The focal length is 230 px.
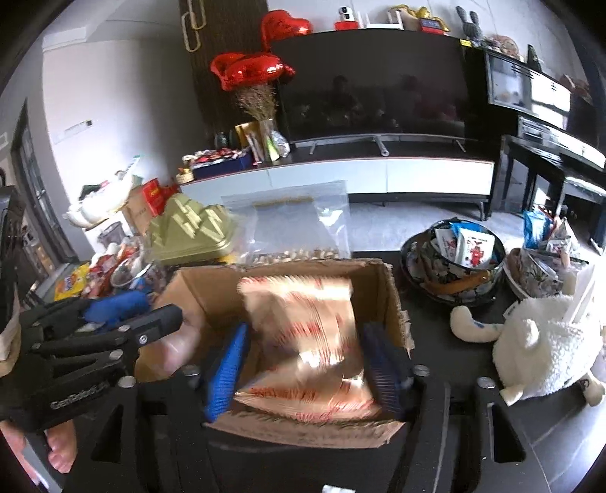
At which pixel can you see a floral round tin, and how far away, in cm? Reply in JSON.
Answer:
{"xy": [461, 253], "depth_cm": 29.6}

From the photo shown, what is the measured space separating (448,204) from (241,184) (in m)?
1.347

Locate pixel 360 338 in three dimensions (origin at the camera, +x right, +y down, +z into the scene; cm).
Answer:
(2.6, 3.7, 10.5)

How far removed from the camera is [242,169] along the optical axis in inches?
49.40

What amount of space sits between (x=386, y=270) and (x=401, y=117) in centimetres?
140.2

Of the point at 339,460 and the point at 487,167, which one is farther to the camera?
the point at 487,167

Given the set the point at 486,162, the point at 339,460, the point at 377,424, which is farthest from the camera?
the point at 486,162

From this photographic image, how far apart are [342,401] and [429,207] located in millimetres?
1526

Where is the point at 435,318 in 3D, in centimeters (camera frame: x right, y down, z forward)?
(19.8, 8.8, 31.2)

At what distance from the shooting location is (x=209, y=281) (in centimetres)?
26.2

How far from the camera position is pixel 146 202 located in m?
1.910

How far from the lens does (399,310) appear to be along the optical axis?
0.162m

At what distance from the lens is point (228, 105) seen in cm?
129.4

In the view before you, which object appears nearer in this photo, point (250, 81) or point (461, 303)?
point (461, 303)

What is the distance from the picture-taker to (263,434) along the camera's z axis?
6.90 inches

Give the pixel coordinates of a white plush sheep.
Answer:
(546,341)

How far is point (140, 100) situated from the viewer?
1.659 m

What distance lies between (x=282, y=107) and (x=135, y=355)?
149.0cm

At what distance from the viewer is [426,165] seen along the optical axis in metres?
1.039
